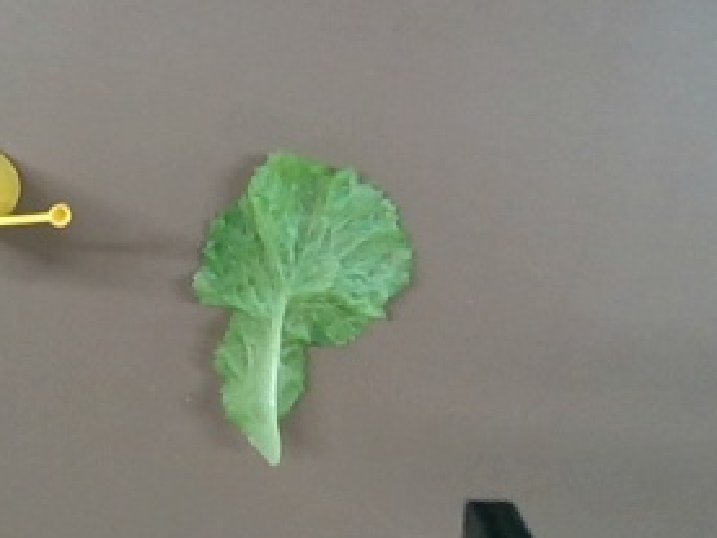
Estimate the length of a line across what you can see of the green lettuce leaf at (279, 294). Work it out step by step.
Actual size: about 13.9 cm
Edges: (221, 374), (363, 180)
Apparent size = sqrt((363 - 221)^2 + (374 - 180)^2) = 240 px
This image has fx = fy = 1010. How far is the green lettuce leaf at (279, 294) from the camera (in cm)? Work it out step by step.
Depth = focal length * actual size / apparent size = 1010 * 13.9 / 240 = 58.5 cm
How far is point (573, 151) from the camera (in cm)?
58.6
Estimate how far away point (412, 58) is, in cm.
58.4
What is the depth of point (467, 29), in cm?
58.2
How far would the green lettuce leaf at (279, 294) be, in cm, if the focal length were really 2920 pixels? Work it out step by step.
Depth = focal length * actual size / apparent size = 2920 * 13.9 / 240 = 169.1 cm
